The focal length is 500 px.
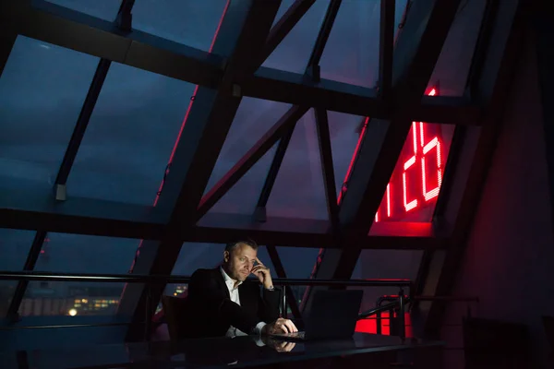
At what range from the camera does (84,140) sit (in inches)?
236

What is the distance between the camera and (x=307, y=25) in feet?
20.8

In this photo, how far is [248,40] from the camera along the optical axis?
5141mm

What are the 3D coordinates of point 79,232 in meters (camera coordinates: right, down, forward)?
(-2.37, 0.58, 6.04)

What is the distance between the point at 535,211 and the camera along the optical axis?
6461 millimetres

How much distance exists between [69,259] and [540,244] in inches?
238

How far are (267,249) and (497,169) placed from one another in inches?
142

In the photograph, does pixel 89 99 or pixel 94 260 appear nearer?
pixel 89 99

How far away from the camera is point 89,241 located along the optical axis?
662 cm

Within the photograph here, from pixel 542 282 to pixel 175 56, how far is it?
16.9 ft

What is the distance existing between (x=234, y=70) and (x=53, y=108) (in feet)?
6.81

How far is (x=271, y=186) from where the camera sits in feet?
24.3

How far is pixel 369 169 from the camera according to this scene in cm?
709

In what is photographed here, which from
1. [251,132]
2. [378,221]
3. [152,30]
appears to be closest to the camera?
[152,30]

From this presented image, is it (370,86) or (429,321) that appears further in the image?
(429,321)

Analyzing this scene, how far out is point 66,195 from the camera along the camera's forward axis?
6.08 m

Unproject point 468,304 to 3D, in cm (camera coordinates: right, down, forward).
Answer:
(297, 187, 780)

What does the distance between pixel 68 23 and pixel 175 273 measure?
13.1ft

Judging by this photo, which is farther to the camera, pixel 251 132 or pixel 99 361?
pixel 251 132

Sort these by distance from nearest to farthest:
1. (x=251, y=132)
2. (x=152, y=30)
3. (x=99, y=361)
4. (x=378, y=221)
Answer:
(x=99, y=361), (x=152, y=30), (x=251, y=132), (x=378, y=221)

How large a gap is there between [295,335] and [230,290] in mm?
702

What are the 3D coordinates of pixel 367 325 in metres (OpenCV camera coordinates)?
(1.58, 2.44, 8.74)

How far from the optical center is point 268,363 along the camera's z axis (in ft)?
5.45
